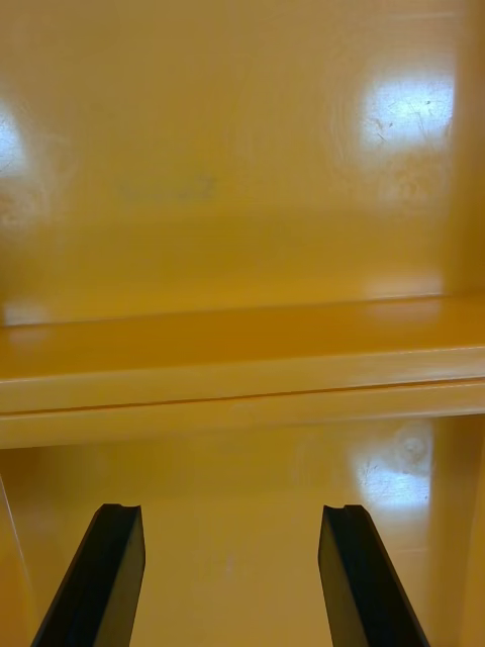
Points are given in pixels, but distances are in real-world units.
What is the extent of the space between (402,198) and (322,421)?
0.123m

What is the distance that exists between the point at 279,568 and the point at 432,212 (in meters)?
0.247

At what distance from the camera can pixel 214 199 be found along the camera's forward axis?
202 mm

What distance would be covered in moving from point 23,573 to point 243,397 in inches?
8.72

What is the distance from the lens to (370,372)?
0.533ft

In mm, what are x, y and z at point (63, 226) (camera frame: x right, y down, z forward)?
(-88, -49, 204)

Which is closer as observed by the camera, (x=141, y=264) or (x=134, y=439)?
(x=134, y=439)

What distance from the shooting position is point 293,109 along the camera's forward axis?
0.628 feet

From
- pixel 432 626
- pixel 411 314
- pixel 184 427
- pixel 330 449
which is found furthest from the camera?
pixel 432 626

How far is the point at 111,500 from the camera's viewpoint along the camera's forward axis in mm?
251

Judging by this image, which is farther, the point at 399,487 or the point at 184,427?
the point at 399,487

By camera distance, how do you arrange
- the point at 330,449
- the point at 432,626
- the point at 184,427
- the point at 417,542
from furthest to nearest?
the point at 432,626
the point at 417,542
the point at 330,449
the point at 184,427

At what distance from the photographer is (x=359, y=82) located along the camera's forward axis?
7.45 inches

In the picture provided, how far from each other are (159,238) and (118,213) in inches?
0.92

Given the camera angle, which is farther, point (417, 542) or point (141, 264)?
point (417, 542)

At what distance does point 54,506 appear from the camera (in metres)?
0.251

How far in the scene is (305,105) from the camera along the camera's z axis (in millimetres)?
191

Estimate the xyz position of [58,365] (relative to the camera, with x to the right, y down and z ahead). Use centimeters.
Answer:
(-7.4, 1.8, 16.8)

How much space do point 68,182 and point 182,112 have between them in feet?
0.216

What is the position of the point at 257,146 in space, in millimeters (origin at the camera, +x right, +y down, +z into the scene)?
(11, -87, 196)

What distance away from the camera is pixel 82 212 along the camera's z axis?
202 mm

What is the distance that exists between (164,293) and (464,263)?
0.538ft

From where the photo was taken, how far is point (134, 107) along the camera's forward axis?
18.9cm
